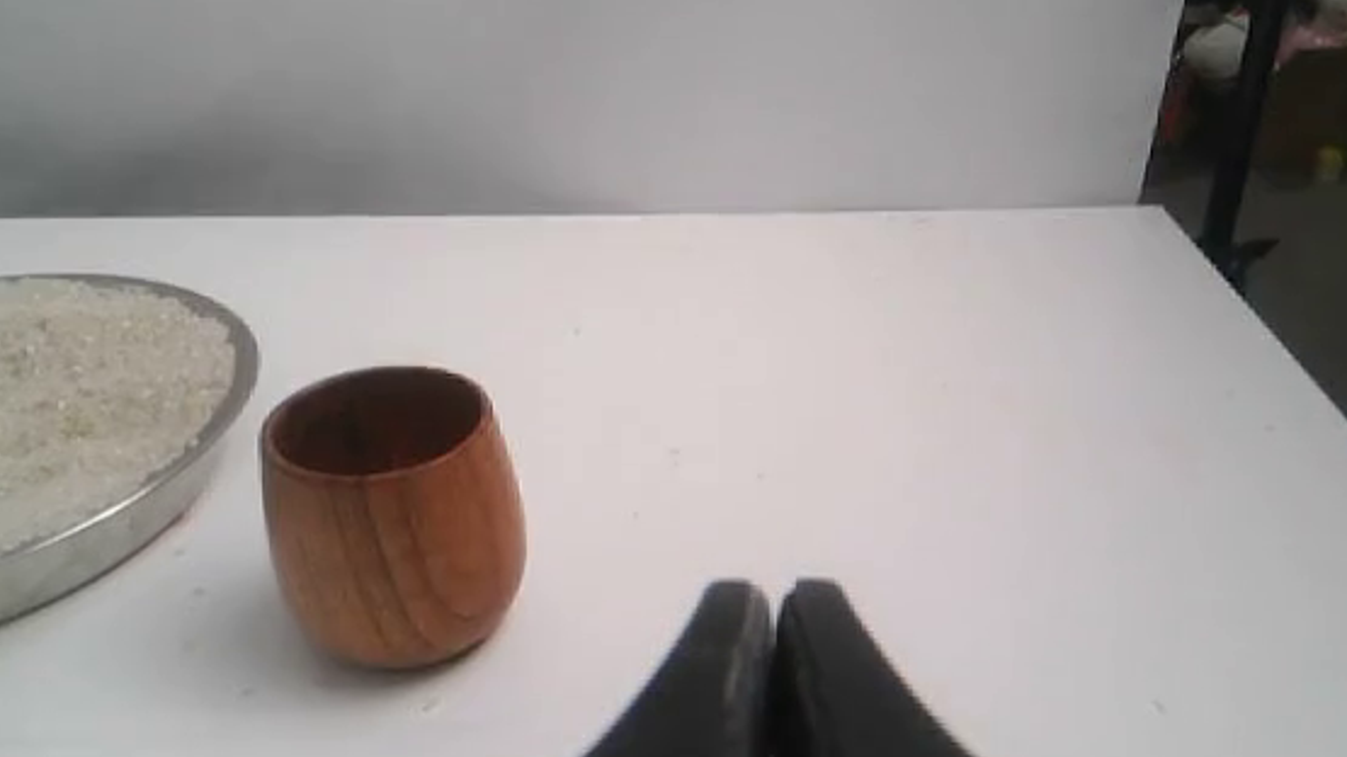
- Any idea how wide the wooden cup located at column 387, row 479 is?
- 7.3cm or so.
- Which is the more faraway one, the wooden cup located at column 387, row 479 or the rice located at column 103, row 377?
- The rice is further away.
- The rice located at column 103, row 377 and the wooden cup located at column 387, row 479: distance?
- Somewhere around 22.1cm.
